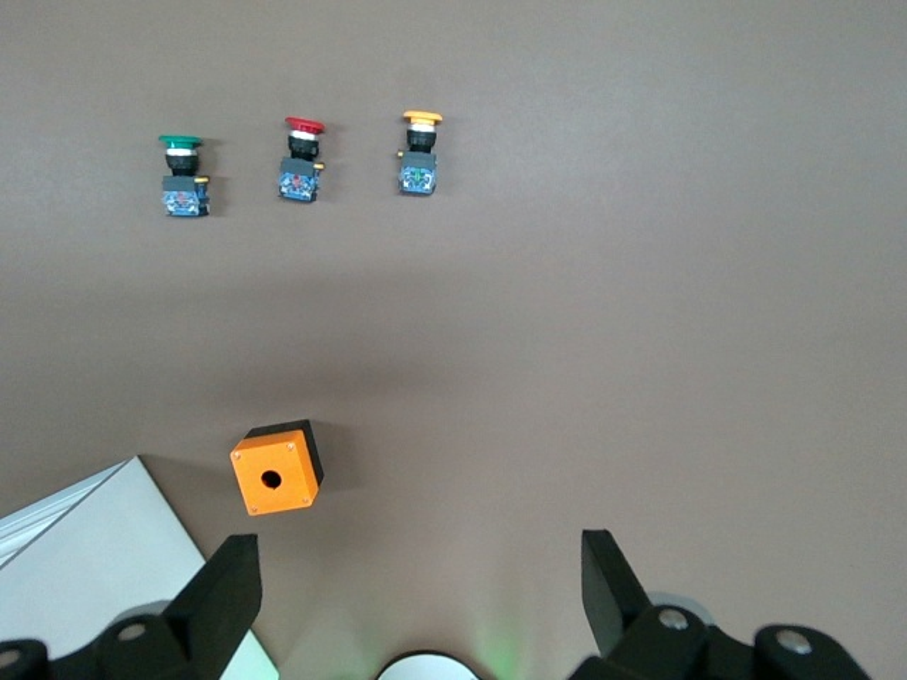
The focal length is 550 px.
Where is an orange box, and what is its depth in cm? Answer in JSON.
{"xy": [278, 471], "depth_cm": 57.9}
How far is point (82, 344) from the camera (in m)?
0.605
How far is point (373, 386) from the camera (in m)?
0.624
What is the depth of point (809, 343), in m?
0.616
